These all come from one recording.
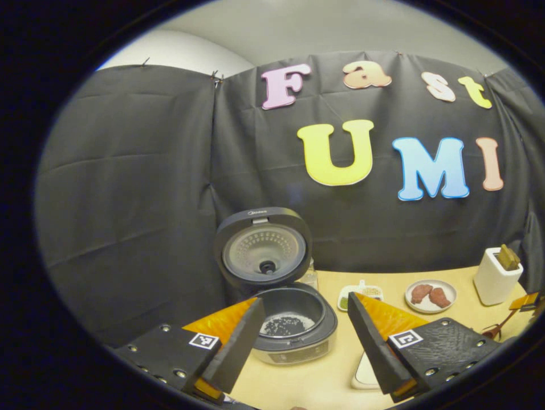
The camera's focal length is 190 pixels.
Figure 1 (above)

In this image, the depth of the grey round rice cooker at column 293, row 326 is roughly 41.7 centimeters.
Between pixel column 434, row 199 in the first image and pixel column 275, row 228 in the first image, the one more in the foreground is pixel column 275, row 228 in the first image.
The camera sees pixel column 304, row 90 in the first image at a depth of 78.2 centimeters.
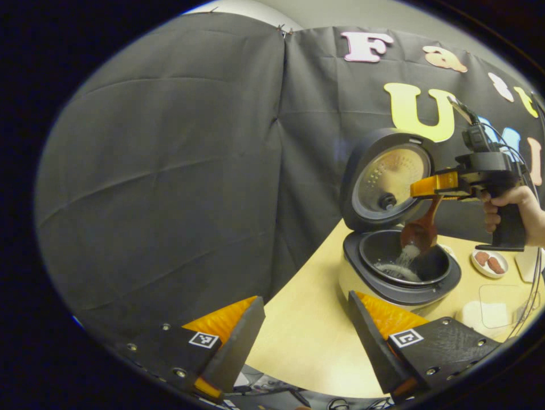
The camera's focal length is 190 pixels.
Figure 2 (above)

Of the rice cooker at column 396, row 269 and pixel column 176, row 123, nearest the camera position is the rice cooker at column 396, row 269.
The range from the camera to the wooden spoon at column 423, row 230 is 27.5 centimeters.
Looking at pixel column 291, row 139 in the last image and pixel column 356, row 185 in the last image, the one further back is pixel column 291, row 139 in the last image.
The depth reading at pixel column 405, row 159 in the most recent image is 29.8 centimeters.
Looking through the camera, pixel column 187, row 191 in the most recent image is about 63.7 centimeters away.
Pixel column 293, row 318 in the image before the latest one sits 45.0 centimeters from the camera.
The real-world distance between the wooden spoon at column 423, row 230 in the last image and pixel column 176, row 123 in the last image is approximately 82.3 centimeters.
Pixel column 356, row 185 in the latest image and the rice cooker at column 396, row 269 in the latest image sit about 29.3 centimeters from each other.
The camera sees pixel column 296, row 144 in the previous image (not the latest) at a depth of 83.7 centimeters.
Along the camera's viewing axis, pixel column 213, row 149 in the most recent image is 67.6 centimeters out.
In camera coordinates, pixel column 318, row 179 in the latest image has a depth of 89.3 centimeters.
